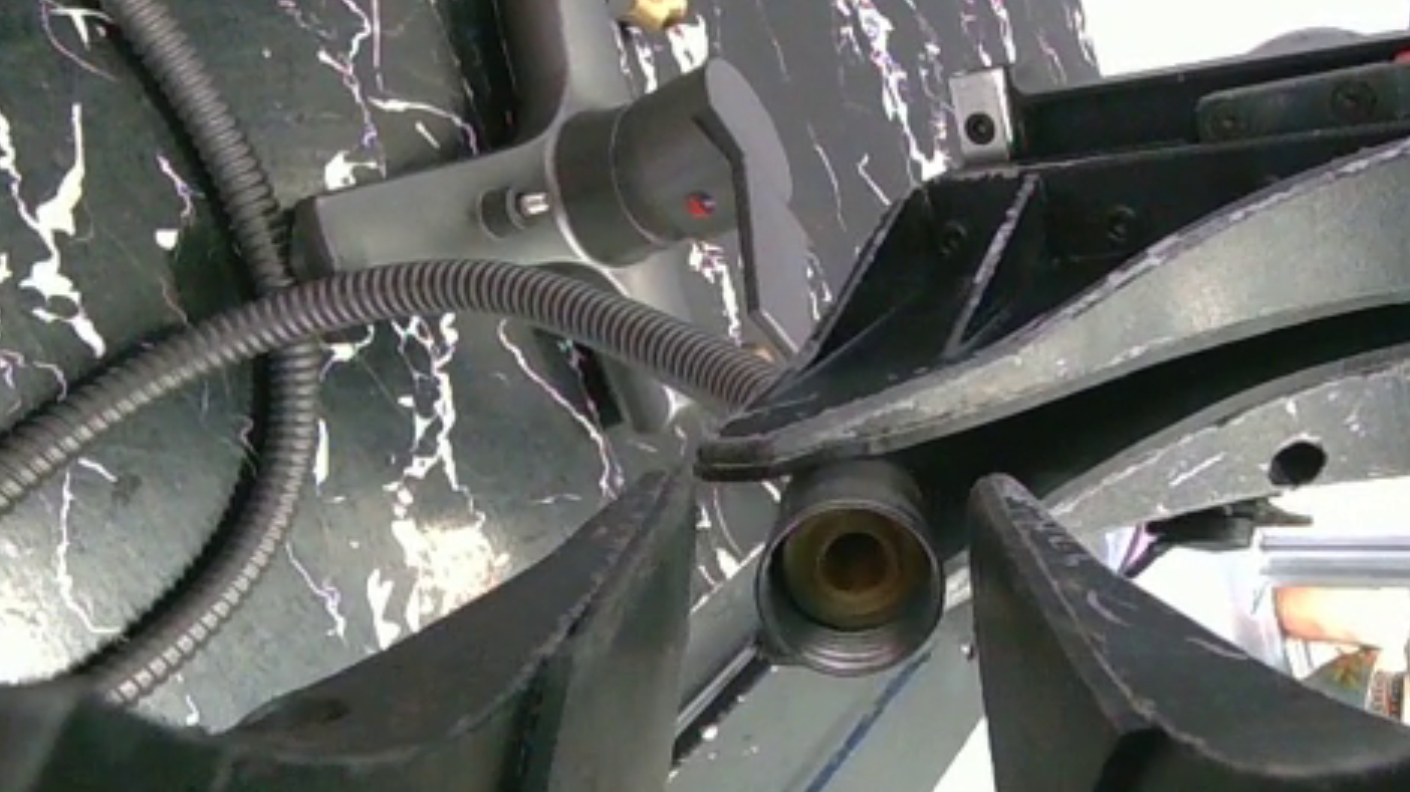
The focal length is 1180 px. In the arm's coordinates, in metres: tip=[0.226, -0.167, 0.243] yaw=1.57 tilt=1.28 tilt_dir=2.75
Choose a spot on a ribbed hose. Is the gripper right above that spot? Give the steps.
Ribbed hose: pixel (317, 314)
Where the gripper would land: (826, 491)
Error right in the image ≈ 0.032 m (measured in the arm's xy plane; from this camera angle, the point appears left of the landing spot)
Error up in the image ≈ 0.058 m
Image right, in the arm's axes = (cos(yaw), sin(yaw)) = (cos(1.57), sin(1.57)) = (0.001, 1.000)
Image up, in the arm's axes = (-sin(yaw), cos(yaw)) = (-1.000, 0.001)
Move = error right × image right + error up × image up = 0.032 × (0.001, 1.000) + 0.058 × (-1.000, 0.001) = (-0.058, 0.032) m
Target = tip + move = (0.226, -0.167) + (-0.058, 0.032) = (0.168, -0.135) m
Length of the move = √((-0.058)² + 0.032²) = 0.066 m
Lined up (within 0.02 m)? 0.066 ≥ 0.02, so no
